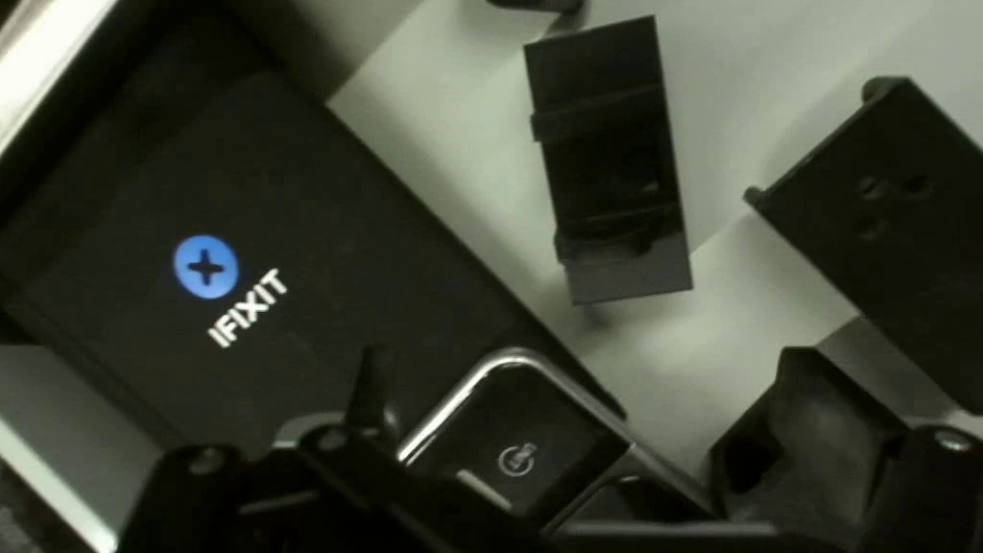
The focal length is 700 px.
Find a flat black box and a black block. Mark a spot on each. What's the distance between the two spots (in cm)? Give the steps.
Flat black box: pixel (251, 211), depth: about 21.8 cm
Black block: pixel (612, 163), depth: about 19.3 cm
Gap in the image plane: about 10.7 cm
Depth gap = 21.8 - 19.3 = 2.5 cm
Straight-line distance = sqrt(gap in the image plane^2 + depth gap^2) = sqrt(10.7^2 + 2.5^2) = 11.0 cm
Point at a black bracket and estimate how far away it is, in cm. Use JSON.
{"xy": [923, 239], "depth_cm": 17.2}
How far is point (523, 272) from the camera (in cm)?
24.0
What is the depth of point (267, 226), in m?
0.219
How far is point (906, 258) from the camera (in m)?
0.174
